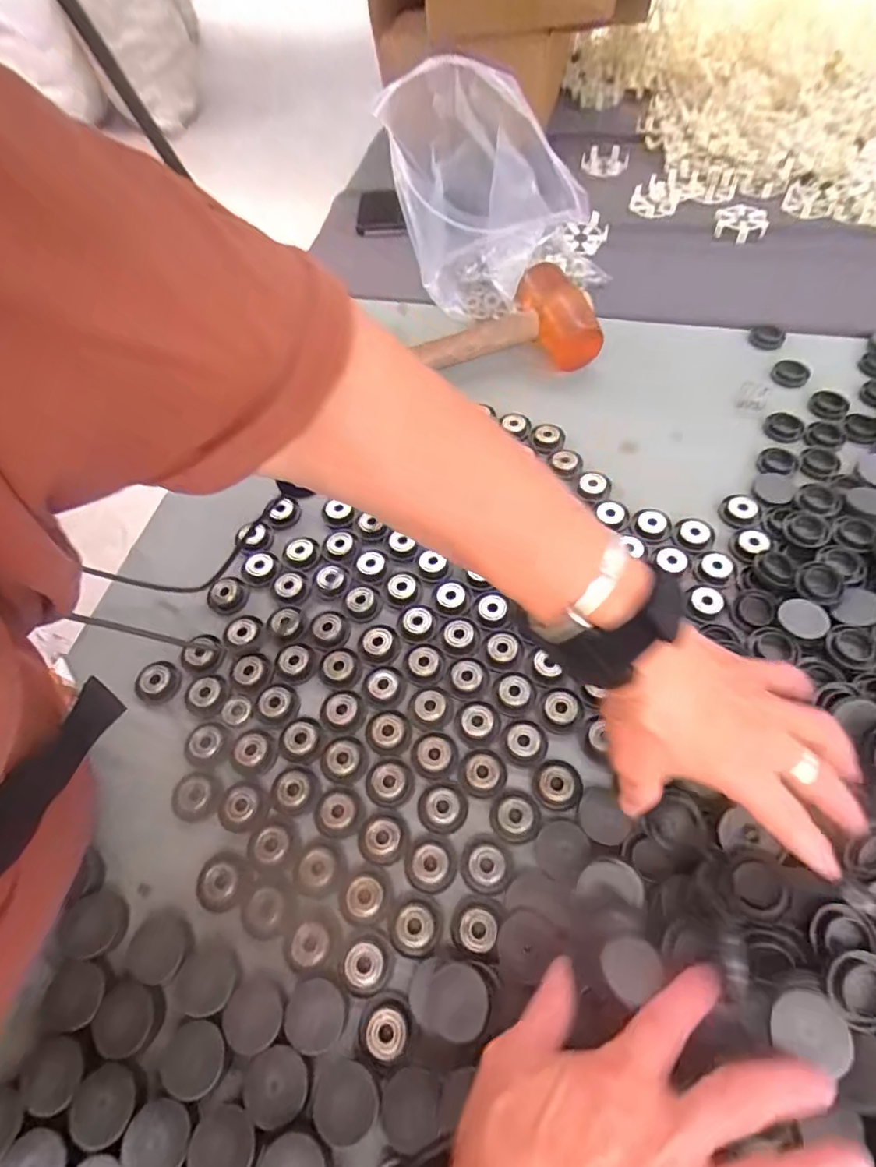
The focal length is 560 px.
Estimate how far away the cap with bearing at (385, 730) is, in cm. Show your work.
Opposite edges: (366, 731), (409, 731)
Real span: about 3.0 cm
Apparent span = 409 - 366 = 43 px
Distance = focal length * real span / apparent span = 560 * 3.0 / 43 = 39.1 cm
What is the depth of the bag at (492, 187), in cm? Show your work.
Opposite edges: (436, 55), (508, 312)
Real span: about 26.5 cm
Apparent span = sqrt((508 - 436)^2 + (312 - 55)^2) = 267 px
Distance = focal length * real span / apparent span = 560 * 26.5 / 267 = 55.6 cm
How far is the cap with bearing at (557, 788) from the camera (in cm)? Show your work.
Opposite edges: (557, 760), (557, 811)
Real span: about 3.3 cm
Apparent span = 811 - 760 = 51 px
Distance = focal length * real span / apparent span = 560 * 3.3 / 51 = 36.2 cm
